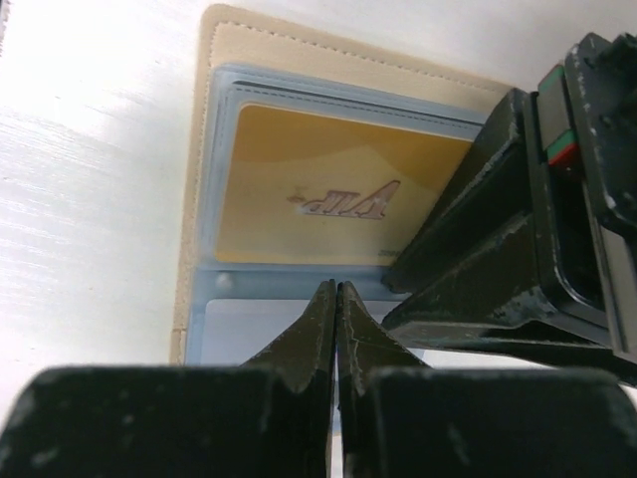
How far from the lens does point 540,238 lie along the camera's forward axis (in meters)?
0.08

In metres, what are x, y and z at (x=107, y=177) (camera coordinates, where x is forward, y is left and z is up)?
(0.122, 0.058, 0.017)

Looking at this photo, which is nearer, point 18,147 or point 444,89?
point 18,147

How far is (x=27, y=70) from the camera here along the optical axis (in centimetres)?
10.7

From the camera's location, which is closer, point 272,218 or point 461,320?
point 461,320

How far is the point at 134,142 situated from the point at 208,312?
0.06 metres

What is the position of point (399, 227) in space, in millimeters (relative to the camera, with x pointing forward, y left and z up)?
(145, -28, 4)

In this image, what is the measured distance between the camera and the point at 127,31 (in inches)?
4.28

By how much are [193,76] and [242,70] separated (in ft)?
0.04

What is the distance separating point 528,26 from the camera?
13.7cm

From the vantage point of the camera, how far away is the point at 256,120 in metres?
0.11

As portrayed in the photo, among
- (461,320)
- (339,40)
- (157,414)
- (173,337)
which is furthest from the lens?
(173,337)

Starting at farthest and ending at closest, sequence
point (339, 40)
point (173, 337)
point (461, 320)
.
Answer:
point (173, 337), point (339, 40), point (461, 320)

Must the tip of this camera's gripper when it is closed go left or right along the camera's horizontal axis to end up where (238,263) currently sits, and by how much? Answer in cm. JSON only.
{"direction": "left", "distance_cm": 3.2}

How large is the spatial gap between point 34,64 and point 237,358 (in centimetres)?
10.8

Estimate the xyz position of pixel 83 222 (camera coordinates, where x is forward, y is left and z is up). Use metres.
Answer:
(0.126, 0.067, 0.005)

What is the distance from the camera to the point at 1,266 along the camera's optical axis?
125mm

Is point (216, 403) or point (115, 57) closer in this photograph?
point (216, 403)

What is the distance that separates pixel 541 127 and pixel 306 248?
77 millimetres

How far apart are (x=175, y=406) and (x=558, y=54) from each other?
0.17m

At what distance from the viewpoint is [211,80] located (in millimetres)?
116

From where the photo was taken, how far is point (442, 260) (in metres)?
0.14

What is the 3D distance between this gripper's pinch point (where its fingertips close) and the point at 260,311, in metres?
0.03

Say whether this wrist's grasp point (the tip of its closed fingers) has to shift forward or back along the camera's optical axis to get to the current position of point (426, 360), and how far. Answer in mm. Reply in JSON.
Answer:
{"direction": "forward", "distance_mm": 43}

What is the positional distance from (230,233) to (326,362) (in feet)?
0.21

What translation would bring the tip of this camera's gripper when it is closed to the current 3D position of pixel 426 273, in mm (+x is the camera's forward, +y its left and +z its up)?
(-3, -31, 5)

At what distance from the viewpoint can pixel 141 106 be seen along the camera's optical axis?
117mm
